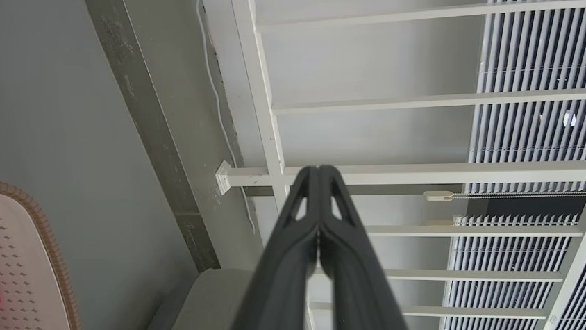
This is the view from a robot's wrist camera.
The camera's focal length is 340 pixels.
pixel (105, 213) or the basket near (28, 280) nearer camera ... basket near (28, 280)
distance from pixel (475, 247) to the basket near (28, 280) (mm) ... 1089
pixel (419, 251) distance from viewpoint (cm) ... 120
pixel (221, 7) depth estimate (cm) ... 91
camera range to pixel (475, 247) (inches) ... 41
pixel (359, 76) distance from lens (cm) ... 97
